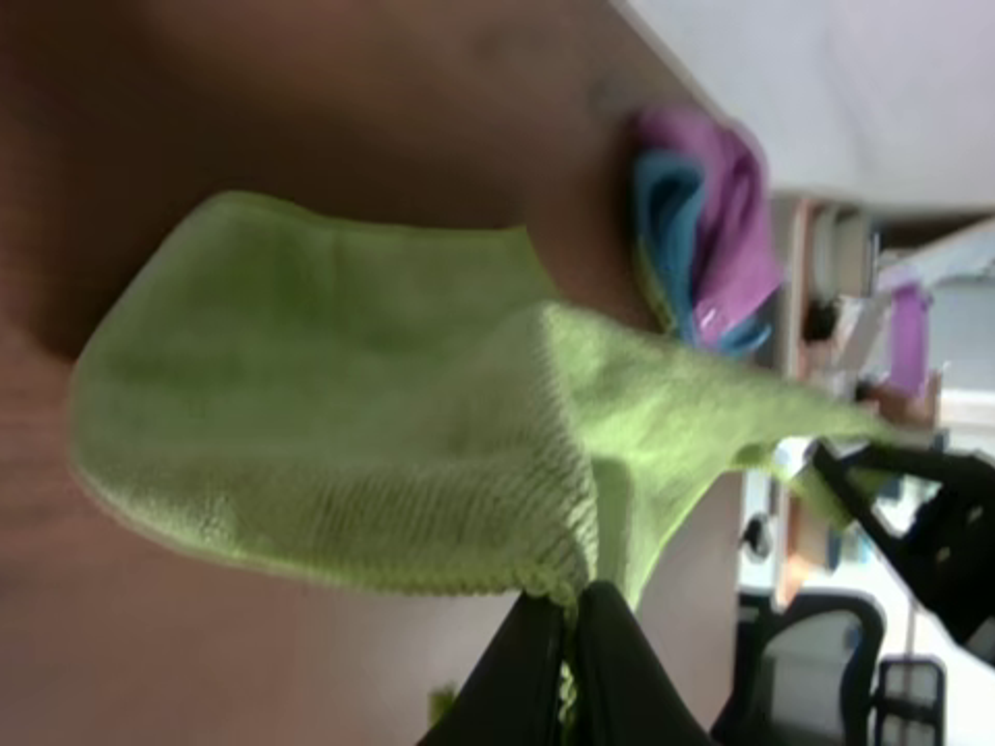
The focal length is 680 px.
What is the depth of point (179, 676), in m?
0.25
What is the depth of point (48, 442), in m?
0.20
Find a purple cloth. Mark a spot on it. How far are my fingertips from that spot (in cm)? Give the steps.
Where the fingertips would meet: at (557, 612), depth ≈ 9.5 cm
Purple cloth: at (736, 270), depth ≈ 63.1 cm
Ahead = object depth − fingertip depth = 63.1 − 9.5 = 53.6 cm
Right of the fingertips ≈ 16.2 cm
Down from the fingertips ≈ -13.1 cm
Straight-line distance = √(ahead² + right² + down²) = √(53.6² + 16.2² + (-13.1)²) = 57.5 cm
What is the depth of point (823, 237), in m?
1.33
